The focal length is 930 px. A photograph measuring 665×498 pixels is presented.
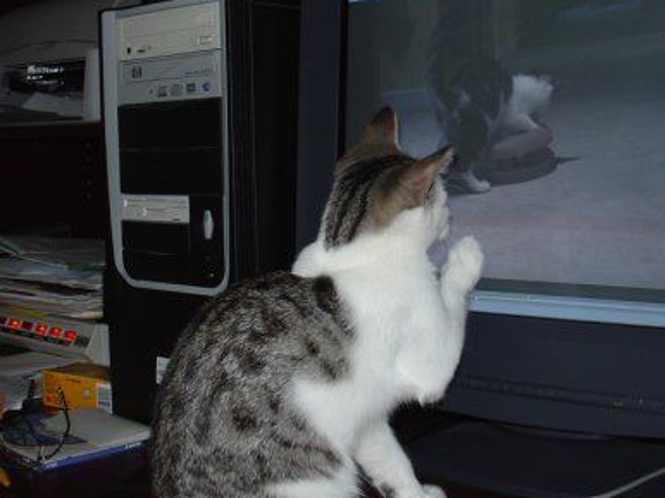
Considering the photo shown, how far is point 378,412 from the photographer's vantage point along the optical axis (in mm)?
915

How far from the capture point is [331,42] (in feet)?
3.41

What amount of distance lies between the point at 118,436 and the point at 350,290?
0.42 meters

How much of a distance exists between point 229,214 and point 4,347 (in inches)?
29.5

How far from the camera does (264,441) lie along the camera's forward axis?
0.85 metres

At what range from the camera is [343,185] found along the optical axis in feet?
3.14

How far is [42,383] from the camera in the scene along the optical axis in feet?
4.44

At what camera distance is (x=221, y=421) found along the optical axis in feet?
2.77

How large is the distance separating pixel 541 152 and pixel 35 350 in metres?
0.99

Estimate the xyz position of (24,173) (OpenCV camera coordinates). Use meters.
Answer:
(-0.60, -0.15, 1.82)

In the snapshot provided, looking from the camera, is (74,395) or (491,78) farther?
(74,395)

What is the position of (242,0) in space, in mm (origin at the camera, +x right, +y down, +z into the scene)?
(-104, -286, 1067)

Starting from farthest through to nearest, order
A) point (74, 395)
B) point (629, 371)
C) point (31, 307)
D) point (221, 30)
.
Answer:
point (31, 307) → point (74, 395) → point (221, 30) → point (629, 371)

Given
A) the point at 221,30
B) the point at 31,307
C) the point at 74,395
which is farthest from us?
the point at 31,307

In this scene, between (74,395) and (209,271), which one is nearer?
(209,271)

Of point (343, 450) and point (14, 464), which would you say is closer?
point (343, 450)

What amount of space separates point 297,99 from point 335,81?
96 millimetres

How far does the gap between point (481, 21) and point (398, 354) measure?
0.35 meters

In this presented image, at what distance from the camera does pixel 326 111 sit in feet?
3.43

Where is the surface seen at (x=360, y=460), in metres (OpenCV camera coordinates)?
(0.03, 0.21, 0.94)

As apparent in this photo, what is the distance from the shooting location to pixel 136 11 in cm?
115

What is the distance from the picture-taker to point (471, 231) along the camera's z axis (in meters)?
0.97

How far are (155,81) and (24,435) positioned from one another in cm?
46
